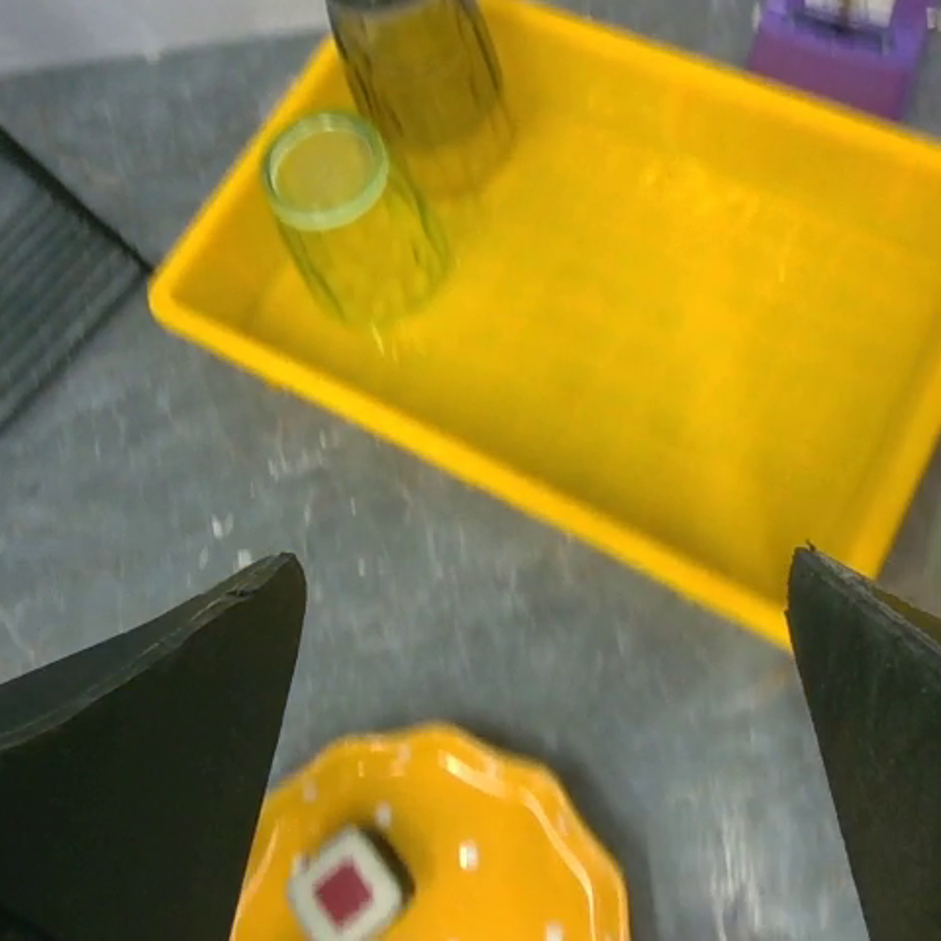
Which way in the image, up or down, should the robot move the dotted yellow plate near [471, 812] to put it at the yellow tray near [679, 363]?
up

Horizontally, relative to the yellow tray near [679, 363], is the dotted yellow plate near [471, 812] left or right in the picture?
left

do the fingertips overshoot the yellow tray near [679, 363] when the gripper goes 0.4 metres forward?
Yes

